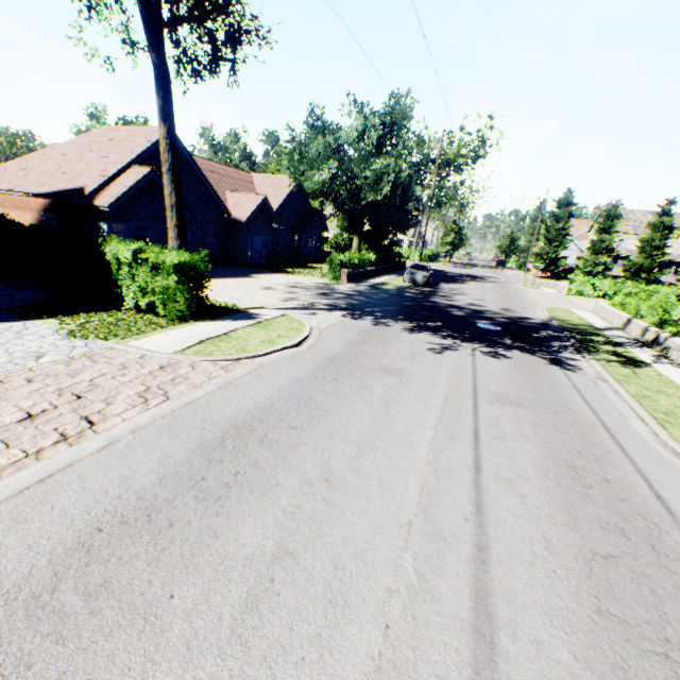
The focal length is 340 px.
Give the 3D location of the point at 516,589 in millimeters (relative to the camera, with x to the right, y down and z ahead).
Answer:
(1870, 2634, 3594)

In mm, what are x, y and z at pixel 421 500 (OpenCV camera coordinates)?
(1115, 2208, 4664)

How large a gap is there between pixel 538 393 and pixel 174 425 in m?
8.45

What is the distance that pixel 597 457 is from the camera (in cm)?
618

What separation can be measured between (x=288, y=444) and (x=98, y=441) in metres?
2.80

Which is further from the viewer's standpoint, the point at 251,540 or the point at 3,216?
the point at 3,216

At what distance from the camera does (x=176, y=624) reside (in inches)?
116

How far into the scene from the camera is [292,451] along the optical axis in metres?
5.37

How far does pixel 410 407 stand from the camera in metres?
7.22

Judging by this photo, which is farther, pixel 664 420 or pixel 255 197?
pixel 255 197

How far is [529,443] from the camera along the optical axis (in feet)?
20.9

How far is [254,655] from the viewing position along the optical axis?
2797 millimetres

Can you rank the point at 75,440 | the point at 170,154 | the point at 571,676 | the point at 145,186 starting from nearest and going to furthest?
the point at 571,676 < the point at 75,440 < the point at 170,154 < the point at 145,186

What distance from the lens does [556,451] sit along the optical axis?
6.23m

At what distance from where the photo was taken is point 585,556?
13.4ft

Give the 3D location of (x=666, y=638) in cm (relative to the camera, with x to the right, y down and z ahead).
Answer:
(316, 288, 329)

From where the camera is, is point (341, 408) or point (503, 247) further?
point (503, 247)

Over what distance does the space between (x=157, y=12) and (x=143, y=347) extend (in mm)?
9700

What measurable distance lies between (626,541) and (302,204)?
3552 cm

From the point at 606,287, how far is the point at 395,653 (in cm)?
3867

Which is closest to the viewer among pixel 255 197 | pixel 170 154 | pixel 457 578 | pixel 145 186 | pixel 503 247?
pixel 457 578

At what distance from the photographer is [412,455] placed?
5.63m

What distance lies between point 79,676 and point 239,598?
1.20 m
